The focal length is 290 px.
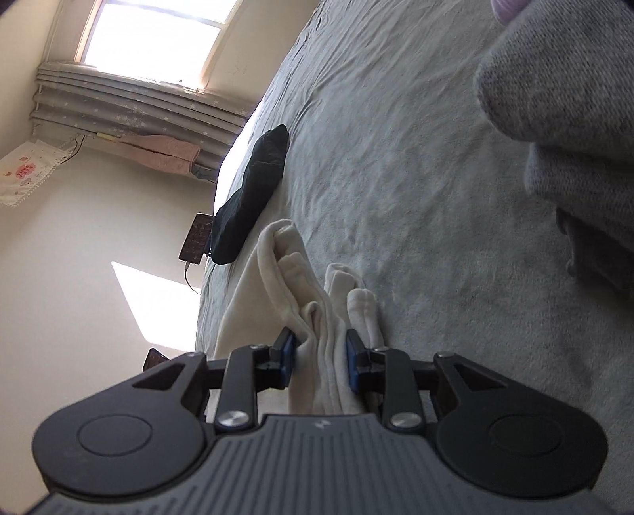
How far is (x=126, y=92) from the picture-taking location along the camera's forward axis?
1.689m

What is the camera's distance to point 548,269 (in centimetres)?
9.1

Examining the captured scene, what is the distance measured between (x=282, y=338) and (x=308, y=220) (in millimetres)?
226

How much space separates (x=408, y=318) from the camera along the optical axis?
0.154 meters

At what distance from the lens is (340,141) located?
0.308m

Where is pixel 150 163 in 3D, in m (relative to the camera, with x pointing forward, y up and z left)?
(2.005, 0.808, 1.369)

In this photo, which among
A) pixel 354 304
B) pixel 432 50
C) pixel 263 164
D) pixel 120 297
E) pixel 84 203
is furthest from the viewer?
pixel 84 203

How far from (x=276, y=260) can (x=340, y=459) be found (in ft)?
0.357

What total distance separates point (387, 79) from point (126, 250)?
1.840m

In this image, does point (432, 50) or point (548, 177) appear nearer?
point (548, 177)

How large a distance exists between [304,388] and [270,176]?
16.06 inches

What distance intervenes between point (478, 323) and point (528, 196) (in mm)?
62

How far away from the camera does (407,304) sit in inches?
6.21

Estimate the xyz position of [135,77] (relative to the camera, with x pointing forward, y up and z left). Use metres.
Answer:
(1.646, 1.475, 1.463)

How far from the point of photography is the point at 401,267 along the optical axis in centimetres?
17.1

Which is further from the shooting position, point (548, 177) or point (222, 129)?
point (222, 129)

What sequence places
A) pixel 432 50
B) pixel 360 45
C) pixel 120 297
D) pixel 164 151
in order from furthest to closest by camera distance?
1. pixel 164 151
2. pixel 120 297
3. pixel 360 45
4. pixel 432 50

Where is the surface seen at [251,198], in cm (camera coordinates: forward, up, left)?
(49.1, 11.3, 11.8)

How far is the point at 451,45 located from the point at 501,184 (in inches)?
5.93

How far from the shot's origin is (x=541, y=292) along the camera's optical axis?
9.2 cm

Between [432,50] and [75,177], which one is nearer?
[432,50]

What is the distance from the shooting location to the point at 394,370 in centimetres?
7.9

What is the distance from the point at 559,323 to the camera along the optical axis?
0.081m
